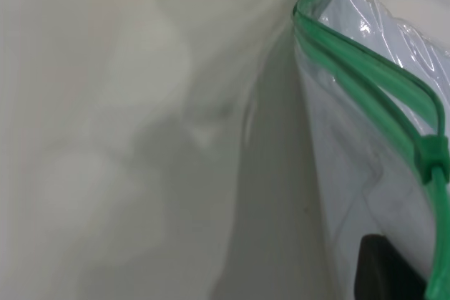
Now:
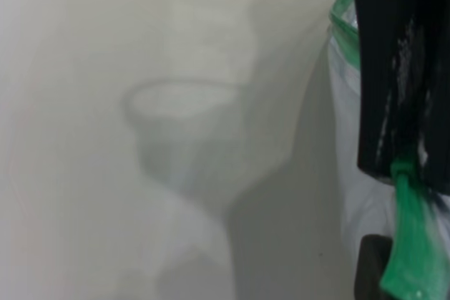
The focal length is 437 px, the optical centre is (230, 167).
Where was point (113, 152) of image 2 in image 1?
[115, 67]
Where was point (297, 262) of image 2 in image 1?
[277, 213]
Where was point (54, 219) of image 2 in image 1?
[44, 117]
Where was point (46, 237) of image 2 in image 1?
[33, 132]
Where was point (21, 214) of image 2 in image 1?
[11, 104]
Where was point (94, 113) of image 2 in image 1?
[102, 25]
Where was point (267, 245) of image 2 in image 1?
[252, 191]
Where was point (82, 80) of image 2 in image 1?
out of view
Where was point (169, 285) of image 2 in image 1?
[151, 206]
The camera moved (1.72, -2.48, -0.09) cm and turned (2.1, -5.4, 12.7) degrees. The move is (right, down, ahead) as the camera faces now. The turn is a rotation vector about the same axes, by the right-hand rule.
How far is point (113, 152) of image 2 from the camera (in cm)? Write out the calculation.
Same point in image 1: (115, 67)
Lens distortion: small
With the camera's turn undone = (115, 67) rotated by (-2.1, 5.4, -12.7) degrees = (142, 108)
Shift in y = 108 - 152 = -44 px
Pixels from centre = 108 - 167 = -59 px
Depth = (focal length * move down - pixels from centre * move ahead) / shift = (437 * (-2.48) - (-59) * (-0.09)) / (-44) = (-1083.76 - 5.31) / (-44) = -1089.07 / (-44) = 24.8 cm
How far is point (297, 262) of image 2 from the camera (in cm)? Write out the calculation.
Same point in image 1: (277, 213)
Lens distortion: small
With the camera's turn undone = (277, 213) rotated by (-2.1, 5.4, -12.7) degrees = (330, 214)
Shift in y = 214 - 262 = -48 px
Pixels from centre = 214 - 167 = 47 px
Depth = (focal length * move down - pixels from centre * move ahead) / shift = (437 * (-2.48) - 47 * (-0.09)) / (-48) = (-1083.76 - (-4.23)) / (-48) = -1079.53 / (-48) = 22.5 cm
